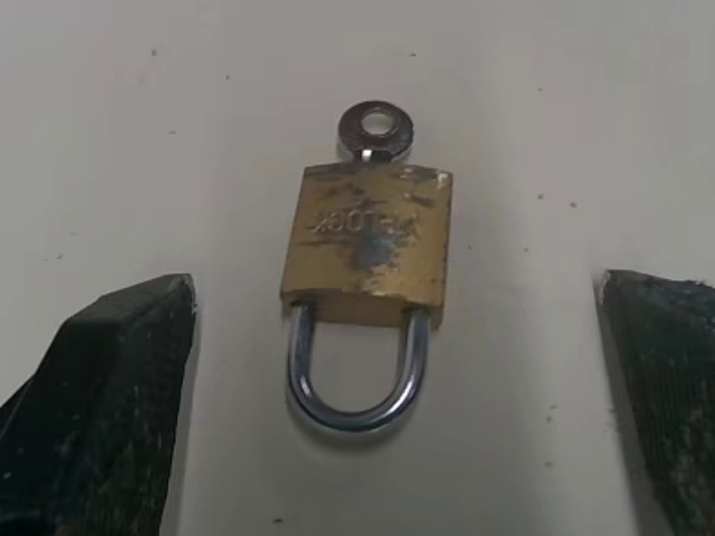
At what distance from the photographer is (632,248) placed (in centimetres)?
10.9

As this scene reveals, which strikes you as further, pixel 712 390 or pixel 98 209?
pixel 98 209

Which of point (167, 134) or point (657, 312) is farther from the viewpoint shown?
point (167, 134)

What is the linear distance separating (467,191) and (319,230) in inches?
1.08

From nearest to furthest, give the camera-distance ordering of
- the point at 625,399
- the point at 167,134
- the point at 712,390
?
the point at 712,390 < the point at 625,399 < the point at 167,134

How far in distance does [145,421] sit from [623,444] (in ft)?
0.20

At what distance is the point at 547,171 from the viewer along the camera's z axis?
0.382 ft

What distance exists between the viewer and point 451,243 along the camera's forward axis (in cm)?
11.2

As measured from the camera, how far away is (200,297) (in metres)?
0.11

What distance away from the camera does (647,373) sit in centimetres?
9.4

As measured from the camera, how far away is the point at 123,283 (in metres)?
0.11

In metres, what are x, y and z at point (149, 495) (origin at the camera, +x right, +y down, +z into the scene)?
(-0.025, 0.027, 0.085)

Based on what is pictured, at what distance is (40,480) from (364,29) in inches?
3.95

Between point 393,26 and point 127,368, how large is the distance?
0.09m

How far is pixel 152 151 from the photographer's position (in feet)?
0.41

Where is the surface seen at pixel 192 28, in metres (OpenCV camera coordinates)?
(-0.033, -0.048, 0.138)

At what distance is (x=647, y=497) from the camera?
0.304 feet

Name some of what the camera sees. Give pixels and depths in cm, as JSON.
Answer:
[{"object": "key", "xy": [375, 131], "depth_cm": 11.7}, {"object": "brass padlock", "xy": [364, 248], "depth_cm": 10.0}]
